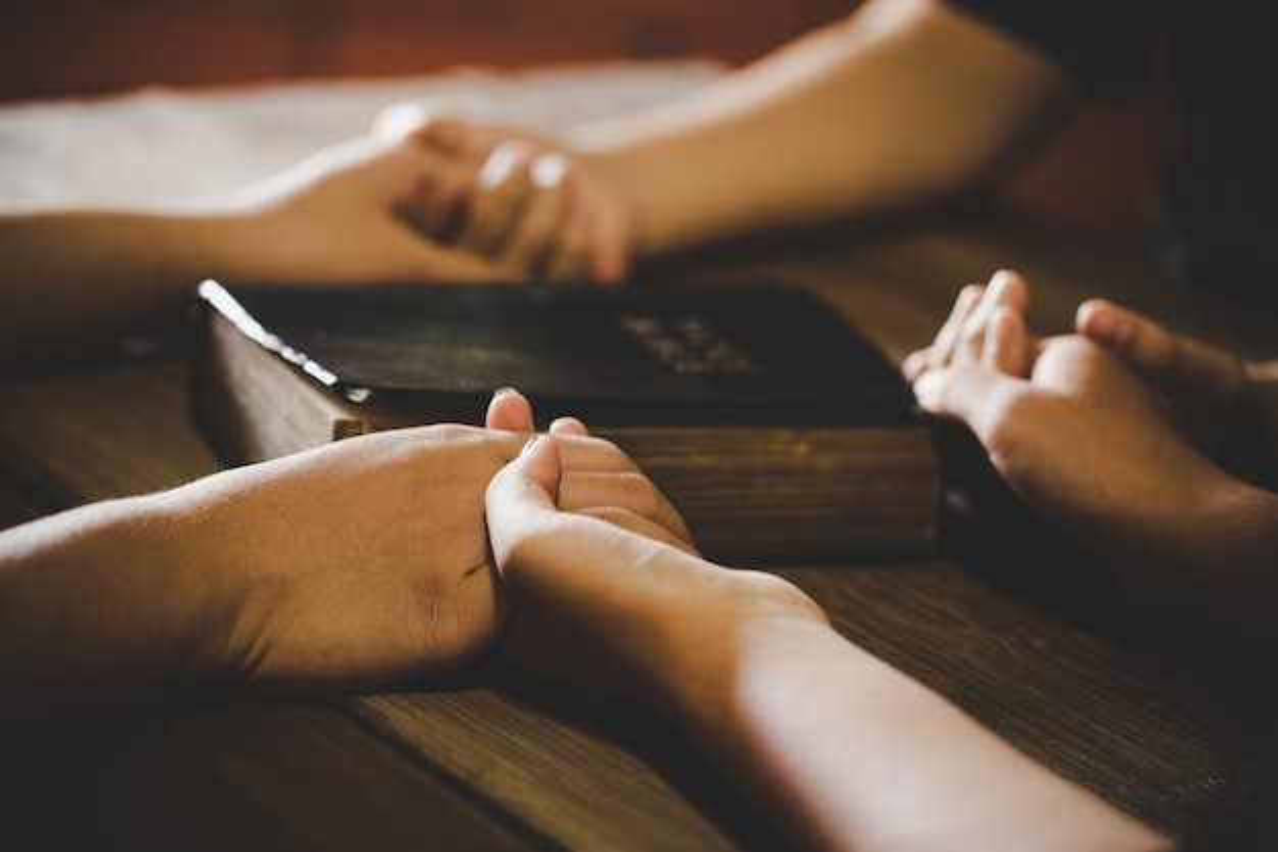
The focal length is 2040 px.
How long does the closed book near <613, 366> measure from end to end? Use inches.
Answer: 9.1 inches
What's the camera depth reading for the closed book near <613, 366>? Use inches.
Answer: 24.7 inches
